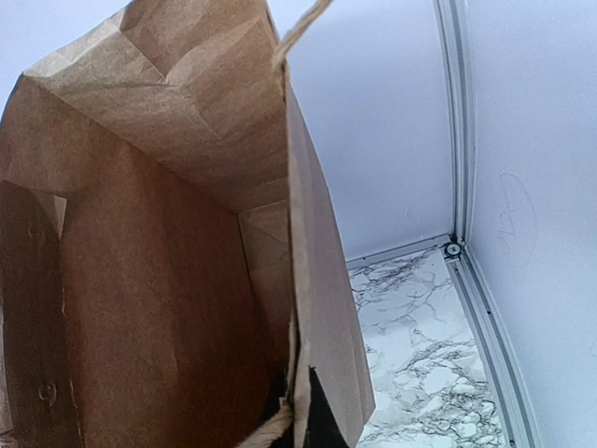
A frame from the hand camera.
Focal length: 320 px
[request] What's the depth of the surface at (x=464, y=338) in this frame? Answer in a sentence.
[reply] The camera is separated from the surface at (x=464, y=338) by 457 mm.
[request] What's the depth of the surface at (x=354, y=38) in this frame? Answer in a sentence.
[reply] The camera is separated from the surface at (x=354, y=38) by 372 mm.
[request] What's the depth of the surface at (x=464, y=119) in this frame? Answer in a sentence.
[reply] The camera is separated from the surface at (x=464, y=119) by 424 mm.
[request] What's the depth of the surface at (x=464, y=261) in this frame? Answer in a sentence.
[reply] The camera is separated from the surface at (x=464, y=261) by 562 mm.
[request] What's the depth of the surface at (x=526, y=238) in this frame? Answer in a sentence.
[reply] The camera is separated from the surface at (x=526, y=238) by 343 mm.
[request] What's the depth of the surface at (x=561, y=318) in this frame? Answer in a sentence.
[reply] The camera is separated from the surface at (x=561, y=318) by 271 mm.
